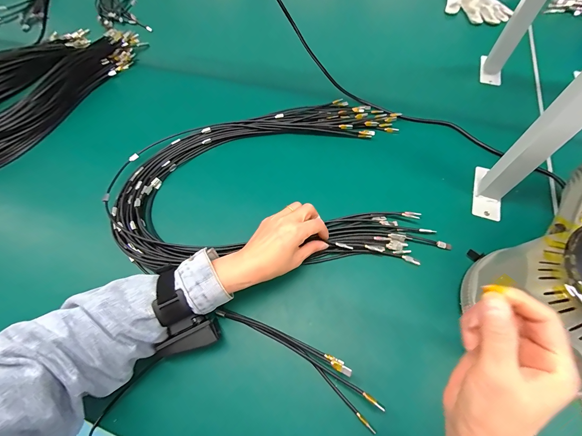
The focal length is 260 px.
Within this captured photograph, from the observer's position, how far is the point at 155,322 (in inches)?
11.74

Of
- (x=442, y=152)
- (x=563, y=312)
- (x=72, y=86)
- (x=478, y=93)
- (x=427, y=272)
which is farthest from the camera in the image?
(x=72, y=86)

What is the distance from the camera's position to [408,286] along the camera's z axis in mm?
349

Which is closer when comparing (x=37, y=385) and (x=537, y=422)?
(x=537, y=422)

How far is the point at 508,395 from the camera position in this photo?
6.55 inches

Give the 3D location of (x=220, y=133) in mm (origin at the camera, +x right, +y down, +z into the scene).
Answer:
(-135, -163, 511)

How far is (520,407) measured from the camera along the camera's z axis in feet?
0.547

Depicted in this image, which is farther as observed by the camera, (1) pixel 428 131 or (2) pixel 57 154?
(2) pixel 57 154

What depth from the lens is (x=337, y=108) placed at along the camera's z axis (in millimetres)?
534

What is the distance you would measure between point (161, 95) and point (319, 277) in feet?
2.134

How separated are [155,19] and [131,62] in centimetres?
24.8

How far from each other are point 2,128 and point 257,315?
65.2 cm

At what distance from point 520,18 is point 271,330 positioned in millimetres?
678

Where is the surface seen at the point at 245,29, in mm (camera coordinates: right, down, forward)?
(-199, -829, 1162)

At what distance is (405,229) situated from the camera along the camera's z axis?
1.295ft

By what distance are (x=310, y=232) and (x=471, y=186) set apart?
299 mm

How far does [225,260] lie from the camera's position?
33.3 centimetres

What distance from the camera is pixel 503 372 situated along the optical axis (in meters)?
0.169

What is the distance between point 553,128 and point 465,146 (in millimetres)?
175

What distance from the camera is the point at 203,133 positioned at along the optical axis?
1.683 feet

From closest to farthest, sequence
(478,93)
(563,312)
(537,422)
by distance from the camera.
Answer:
(537,422) → (563,312) → (478,93)

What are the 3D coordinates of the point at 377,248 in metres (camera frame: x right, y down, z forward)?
(0.124, 0.044, 0.376)

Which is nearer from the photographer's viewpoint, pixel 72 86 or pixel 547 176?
pixel 547 176
